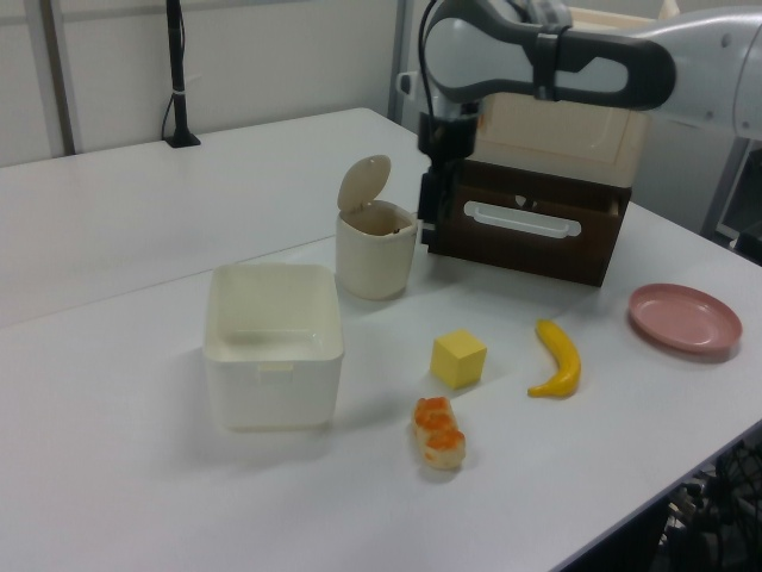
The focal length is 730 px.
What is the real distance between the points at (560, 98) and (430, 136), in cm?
24.3
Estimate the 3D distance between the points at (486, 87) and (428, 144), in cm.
19.1
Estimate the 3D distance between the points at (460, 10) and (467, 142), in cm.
21.2
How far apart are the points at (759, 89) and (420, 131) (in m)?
0.410
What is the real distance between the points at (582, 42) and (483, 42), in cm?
9.7
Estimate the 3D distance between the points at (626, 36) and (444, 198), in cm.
33.6
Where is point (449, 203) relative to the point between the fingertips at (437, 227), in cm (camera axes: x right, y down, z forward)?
1.9, -3.5, 2.4
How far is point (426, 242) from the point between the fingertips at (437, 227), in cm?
5.0
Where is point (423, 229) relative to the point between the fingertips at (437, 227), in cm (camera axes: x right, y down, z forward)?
-2.2, 0.7, -4.9
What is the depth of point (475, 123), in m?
0.898
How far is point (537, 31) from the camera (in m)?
0.674
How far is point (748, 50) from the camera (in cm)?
59.5
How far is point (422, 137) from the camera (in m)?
0.910
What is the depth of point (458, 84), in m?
0.730
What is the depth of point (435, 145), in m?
0.900
